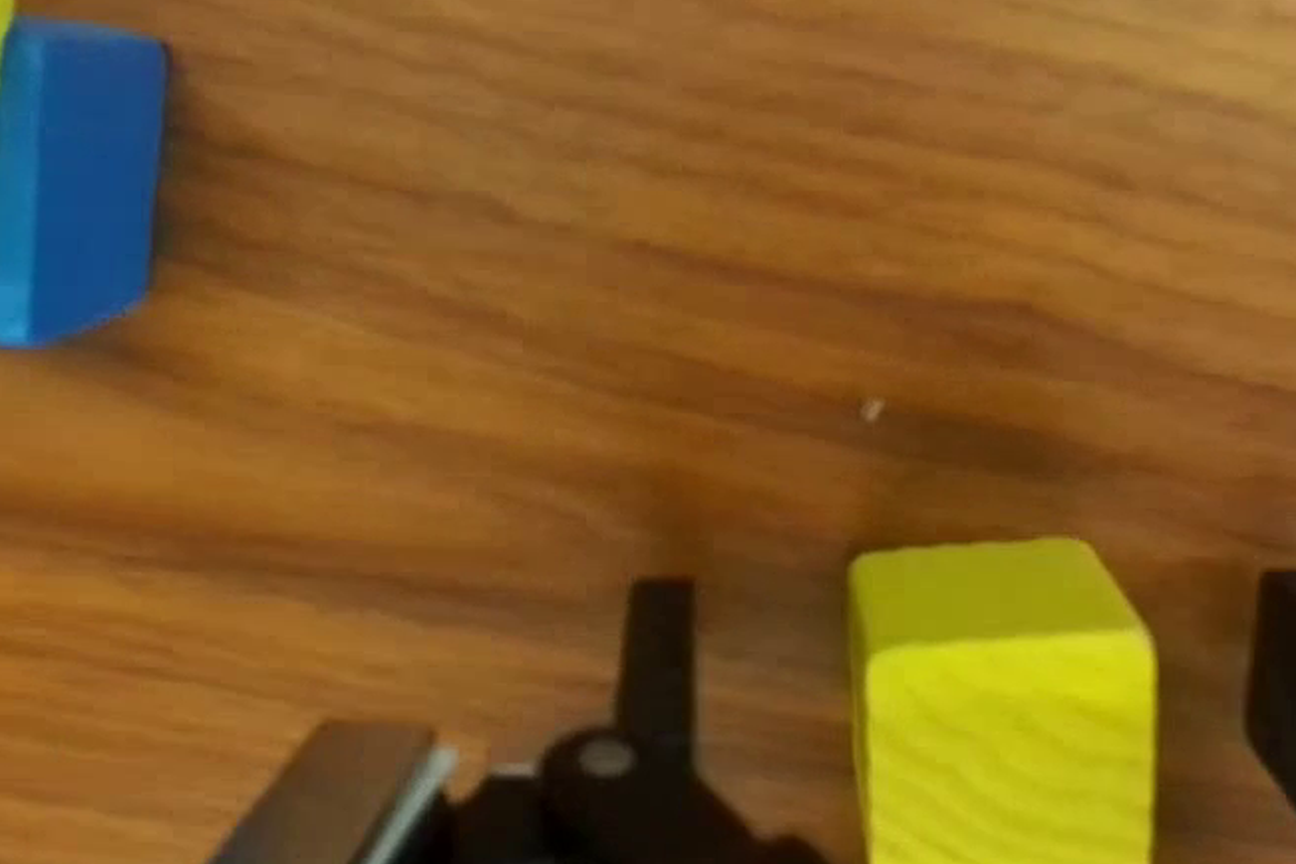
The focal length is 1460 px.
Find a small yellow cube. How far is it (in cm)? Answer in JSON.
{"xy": [1008, 751], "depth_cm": 14.4}
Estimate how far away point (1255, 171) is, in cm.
15.6
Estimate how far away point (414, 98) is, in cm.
15.6
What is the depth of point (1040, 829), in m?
0.15
